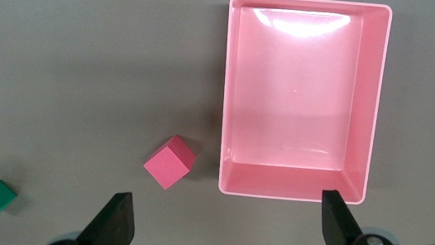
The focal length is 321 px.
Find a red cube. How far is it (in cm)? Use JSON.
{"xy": [169, 161], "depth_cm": 56.0}
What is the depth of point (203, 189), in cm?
63.5
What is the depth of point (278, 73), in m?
0.59
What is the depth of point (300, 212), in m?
0.64
